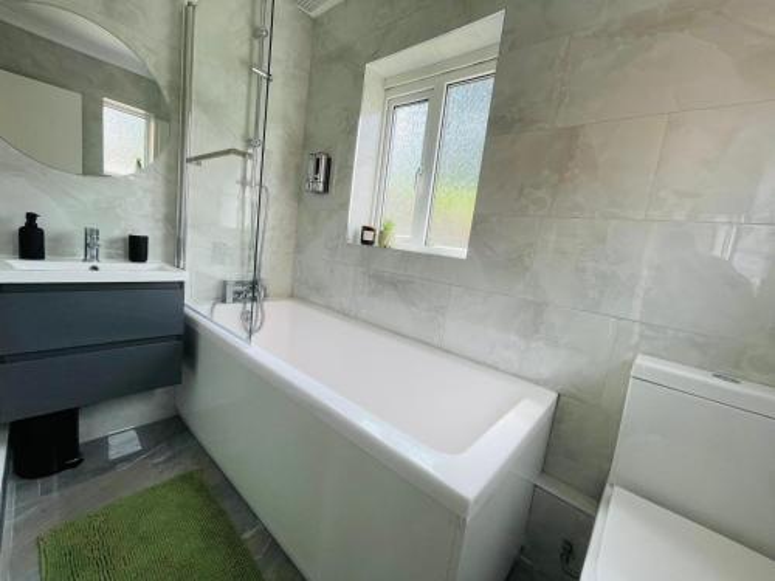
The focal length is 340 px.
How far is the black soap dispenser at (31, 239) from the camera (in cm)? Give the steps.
Edges: (31, 211), (31, 260)
True span ≈ 20.0 cm
Apparent span = 260 - 211 = 49 px
Depth = focal length × true span / apparent span = 340 × 20.0 / 49 = 138.8 cm
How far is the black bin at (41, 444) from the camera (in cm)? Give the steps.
Edges: (8, 444), (79, 444)
True span ≈ 30.5 cm
Apparent span = 79 - 8 = 71 px
Depth = focal length × true span / apparent span = 340 × 30.5 / 71 = 146.1 cm
